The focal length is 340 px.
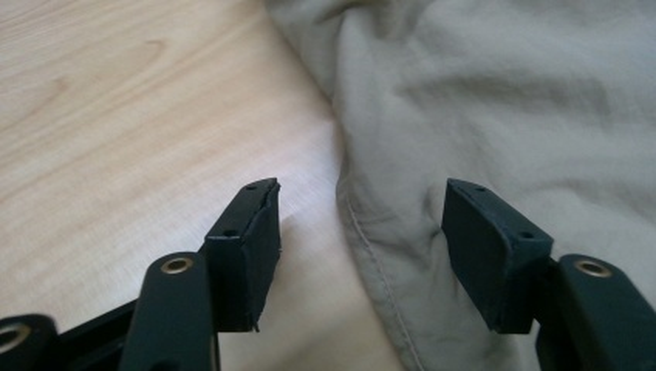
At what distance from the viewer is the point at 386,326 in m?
0.10

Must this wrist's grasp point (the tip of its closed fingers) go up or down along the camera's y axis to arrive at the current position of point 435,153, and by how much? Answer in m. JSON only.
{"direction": "up", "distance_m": 0.018}

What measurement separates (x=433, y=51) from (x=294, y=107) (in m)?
0.06

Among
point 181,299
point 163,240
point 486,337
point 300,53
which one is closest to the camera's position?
point 181,299

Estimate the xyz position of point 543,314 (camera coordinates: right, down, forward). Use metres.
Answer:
(0.044, 0.026, 0.068)

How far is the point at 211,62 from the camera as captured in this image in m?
0.14

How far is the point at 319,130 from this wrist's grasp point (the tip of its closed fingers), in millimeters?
35

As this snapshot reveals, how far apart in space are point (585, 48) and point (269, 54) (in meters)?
0.13

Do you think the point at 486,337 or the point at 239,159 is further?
the point at 239,159

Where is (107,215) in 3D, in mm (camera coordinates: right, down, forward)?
(-77, 10, 116)

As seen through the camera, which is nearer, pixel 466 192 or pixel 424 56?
pixel 466 192

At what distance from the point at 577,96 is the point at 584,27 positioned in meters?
0.05

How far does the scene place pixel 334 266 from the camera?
0.11 m

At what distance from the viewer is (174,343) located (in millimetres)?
49

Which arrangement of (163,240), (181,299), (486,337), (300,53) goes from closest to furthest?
1. (181,299)
2. (486,337)
3. (163,240)
4. (300,53)

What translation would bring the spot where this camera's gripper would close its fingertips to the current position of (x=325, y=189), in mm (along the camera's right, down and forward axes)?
(-11, -6, 5)

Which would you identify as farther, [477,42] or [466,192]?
[477,42]

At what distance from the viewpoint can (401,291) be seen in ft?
0.29

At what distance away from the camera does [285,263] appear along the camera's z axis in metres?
0.11

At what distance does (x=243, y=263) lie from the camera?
0.07 m

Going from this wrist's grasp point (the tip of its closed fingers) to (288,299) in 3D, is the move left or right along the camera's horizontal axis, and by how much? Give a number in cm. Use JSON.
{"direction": "left", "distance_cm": 2.2}

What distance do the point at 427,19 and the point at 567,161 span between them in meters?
0.08

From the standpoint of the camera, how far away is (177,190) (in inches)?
4.71

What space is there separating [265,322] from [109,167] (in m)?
0.08

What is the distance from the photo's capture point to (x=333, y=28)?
13.7cm

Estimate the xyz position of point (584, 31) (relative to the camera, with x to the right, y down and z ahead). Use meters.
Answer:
(0.108, -0.065, 0.140)

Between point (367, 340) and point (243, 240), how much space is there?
0.06 m
